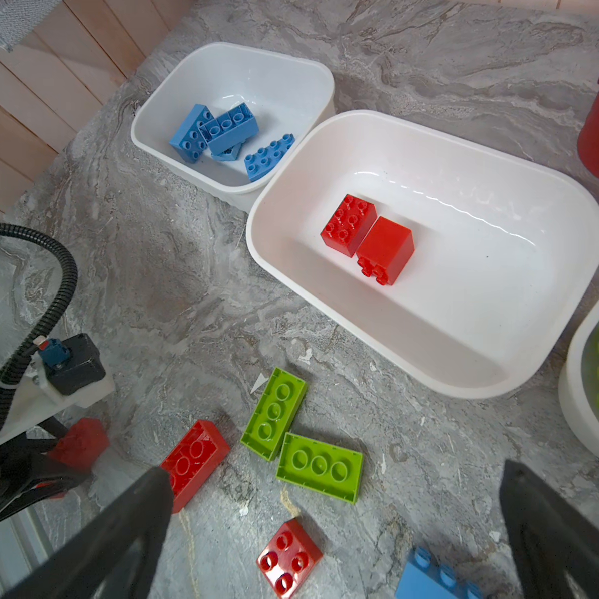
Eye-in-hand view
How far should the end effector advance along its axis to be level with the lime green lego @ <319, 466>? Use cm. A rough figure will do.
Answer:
Around 11 centimeters to go.
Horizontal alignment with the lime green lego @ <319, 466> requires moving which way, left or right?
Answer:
Looks like left.
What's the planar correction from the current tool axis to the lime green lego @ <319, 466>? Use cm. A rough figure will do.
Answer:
It's 1 centimeter left and 14 centimeters down in the gripper's frame.
